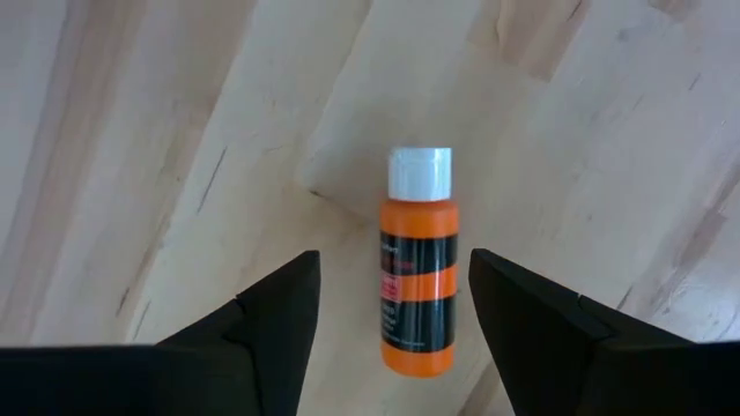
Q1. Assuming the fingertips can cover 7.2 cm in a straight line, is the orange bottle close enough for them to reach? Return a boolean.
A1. True

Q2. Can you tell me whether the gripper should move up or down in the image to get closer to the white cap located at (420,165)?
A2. up

